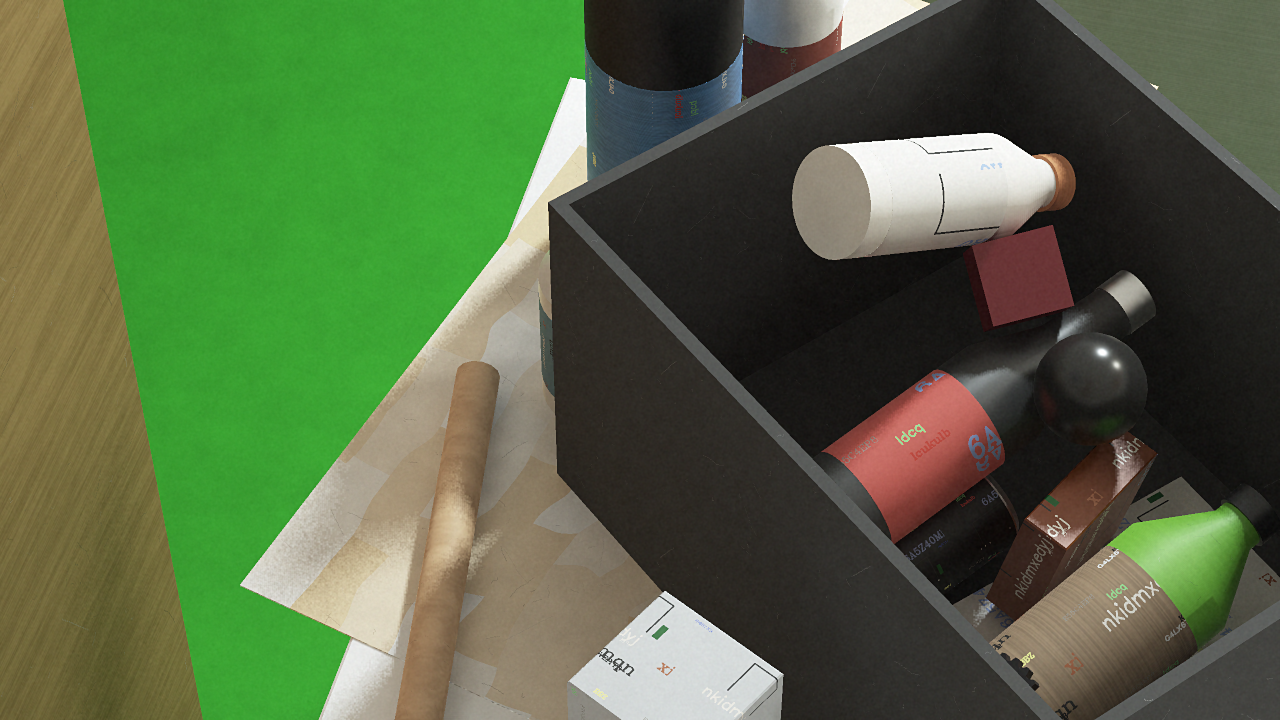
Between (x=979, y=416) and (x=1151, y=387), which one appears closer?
(x=979, y=416)

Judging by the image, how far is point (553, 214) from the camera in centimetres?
155.7

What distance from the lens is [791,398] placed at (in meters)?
1.75

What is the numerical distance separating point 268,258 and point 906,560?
1673mm

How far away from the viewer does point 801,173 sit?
1.56 m

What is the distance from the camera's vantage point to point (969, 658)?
4.558ft

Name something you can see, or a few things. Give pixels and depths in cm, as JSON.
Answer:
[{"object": "bottle", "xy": [966, 415], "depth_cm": 158.2}]

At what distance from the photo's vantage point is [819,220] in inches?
61.15

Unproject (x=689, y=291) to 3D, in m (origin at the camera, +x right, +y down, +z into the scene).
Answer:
(0.027, -0.037, 1.672)

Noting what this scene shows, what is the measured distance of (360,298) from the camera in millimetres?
2971

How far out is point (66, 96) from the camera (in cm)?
205.0

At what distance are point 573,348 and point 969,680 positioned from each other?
0.32 m

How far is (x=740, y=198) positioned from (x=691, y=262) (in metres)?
0.04

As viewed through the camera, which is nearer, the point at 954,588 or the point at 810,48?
the point at 954,588

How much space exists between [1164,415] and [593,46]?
0.38 meters

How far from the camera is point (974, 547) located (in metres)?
1.62

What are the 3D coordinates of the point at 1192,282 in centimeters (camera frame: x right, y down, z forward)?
(29.2, -4.1, 164.8)

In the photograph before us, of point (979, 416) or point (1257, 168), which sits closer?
point (979, 416)
